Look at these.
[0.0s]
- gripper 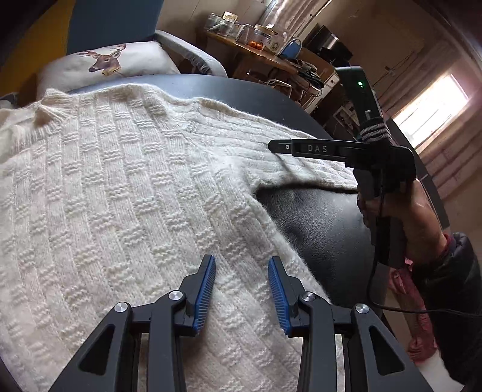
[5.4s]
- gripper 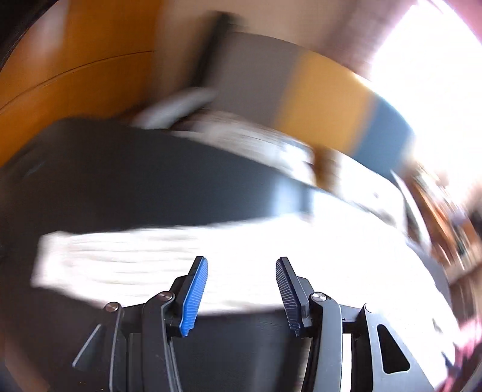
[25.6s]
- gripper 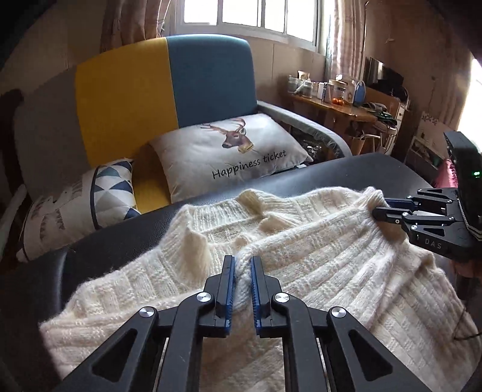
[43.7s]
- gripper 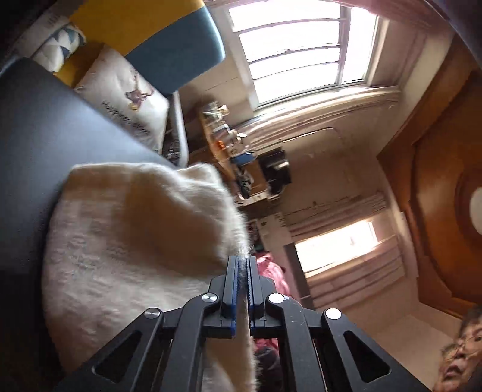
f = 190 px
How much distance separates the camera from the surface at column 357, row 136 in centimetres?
Roughly 207.8 centimetres.
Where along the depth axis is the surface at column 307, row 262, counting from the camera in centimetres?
Roughly 277.5 centimetres.
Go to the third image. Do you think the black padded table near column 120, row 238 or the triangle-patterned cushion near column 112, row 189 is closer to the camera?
The black padded table.
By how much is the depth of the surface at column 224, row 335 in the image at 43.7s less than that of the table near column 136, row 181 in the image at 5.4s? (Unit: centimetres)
23.1 centimetres.
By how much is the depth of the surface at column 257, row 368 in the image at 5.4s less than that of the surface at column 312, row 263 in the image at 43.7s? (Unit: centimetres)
259.3 centimetres.
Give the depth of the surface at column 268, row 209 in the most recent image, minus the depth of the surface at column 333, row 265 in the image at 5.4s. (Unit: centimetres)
274.4 centimetres.
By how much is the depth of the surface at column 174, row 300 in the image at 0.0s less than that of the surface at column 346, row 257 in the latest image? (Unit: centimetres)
255.5 centimetres.
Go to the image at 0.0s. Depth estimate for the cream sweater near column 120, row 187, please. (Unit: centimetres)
Roughly 12.1 centimetres.
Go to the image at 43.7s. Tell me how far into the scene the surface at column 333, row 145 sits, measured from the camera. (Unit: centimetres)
Roughly 242.4 centimetres.
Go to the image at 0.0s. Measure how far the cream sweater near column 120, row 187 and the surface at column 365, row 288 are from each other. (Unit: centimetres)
Roughly 30.2 centimetres.
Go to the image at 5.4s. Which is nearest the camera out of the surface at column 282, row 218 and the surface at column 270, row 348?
The surface at column 270, row 348.
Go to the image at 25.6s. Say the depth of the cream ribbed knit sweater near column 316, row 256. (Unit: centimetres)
Roughly 16.3 centimetres.
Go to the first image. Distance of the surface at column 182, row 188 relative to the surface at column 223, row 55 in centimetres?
Roughly 126.3 centimetres.
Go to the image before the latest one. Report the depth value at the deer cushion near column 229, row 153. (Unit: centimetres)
Roughly 55.1 centimetres.
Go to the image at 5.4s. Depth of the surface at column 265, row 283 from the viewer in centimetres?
Roughly 22.3 centimetres.
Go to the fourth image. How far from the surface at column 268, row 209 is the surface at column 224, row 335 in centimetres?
Roughly 298.7 centimetres.
